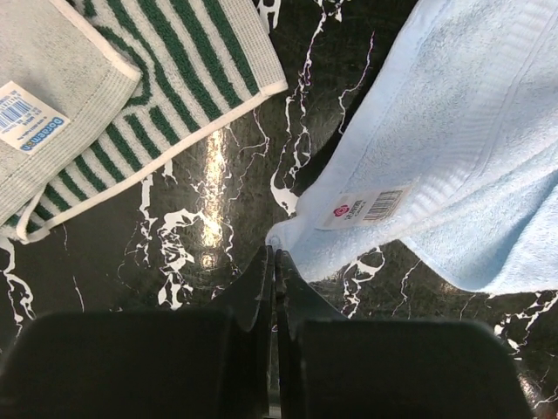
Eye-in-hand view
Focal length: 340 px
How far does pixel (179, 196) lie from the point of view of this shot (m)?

0.239

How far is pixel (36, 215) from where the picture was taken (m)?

0.235

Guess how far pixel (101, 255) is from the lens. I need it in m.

0.257

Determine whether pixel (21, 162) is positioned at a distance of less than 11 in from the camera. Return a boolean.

true

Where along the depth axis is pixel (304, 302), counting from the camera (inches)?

3.4

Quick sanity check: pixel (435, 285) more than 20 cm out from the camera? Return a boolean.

true

